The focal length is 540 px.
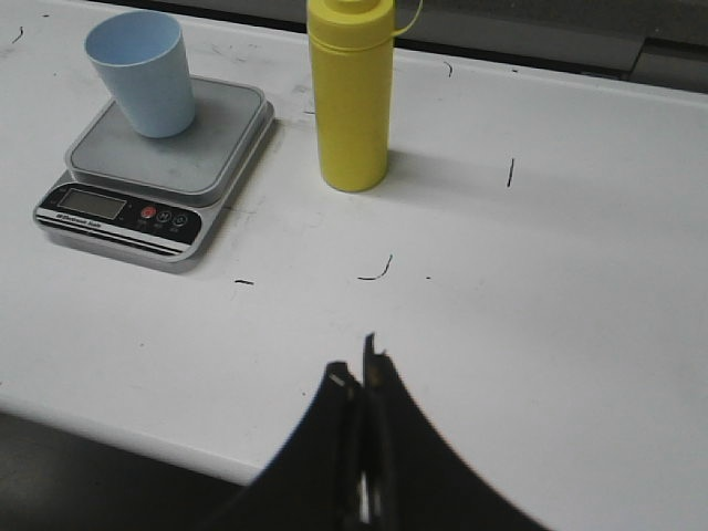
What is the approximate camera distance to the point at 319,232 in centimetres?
46.8

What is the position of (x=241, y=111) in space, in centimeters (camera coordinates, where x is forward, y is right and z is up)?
(50.6, -10.1, 13.1)

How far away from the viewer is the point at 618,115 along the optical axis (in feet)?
1.804

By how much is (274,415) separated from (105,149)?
0.279 metres

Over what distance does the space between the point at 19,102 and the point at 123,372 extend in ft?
1.169

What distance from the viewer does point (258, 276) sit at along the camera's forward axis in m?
0.442

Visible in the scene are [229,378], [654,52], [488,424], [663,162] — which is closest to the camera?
[488,424]

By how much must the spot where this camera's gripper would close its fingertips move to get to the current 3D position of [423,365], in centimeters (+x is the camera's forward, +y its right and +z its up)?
(27.6, 4.9, -4.9)

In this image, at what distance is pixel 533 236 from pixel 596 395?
0.142m

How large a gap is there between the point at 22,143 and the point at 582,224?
0.531m

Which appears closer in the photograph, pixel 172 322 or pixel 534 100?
pixel 172 322

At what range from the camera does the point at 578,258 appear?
0.447m

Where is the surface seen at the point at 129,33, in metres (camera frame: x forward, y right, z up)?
(0.456, -0.183, 0.182)

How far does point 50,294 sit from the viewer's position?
0.434m

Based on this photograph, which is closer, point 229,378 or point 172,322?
point 229,378

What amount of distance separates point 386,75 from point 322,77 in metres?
0.048

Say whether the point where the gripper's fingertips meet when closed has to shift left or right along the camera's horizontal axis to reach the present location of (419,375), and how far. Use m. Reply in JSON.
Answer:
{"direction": "right", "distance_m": 0.046}

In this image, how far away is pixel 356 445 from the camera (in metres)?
0.086

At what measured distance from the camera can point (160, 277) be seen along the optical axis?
443mm

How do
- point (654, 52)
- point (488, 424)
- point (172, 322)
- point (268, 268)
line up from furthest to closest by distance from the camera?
point (654, 52)
point (268, 268)
point (172, 322)
point (488, 424)

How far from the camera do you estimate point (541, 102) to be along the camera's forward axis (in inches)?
22.24

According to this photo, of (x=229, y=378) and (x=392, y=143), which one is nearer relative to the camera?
(x=229, y=378)

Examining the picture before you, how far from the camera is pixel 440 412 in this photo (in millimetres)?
372

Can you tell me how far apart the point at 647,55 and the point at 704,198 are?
0.172 meters

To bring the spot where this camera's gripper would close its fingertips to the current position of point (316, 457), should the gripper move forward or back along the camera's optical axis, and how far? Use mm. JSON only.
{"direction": "back", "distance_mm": 40}

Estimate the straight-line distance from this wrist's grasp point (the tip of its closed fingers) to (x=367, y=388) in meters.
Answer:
0.020

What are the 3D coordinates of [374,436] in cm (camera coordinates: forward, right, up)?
(8.7, 0.4, -2.9)
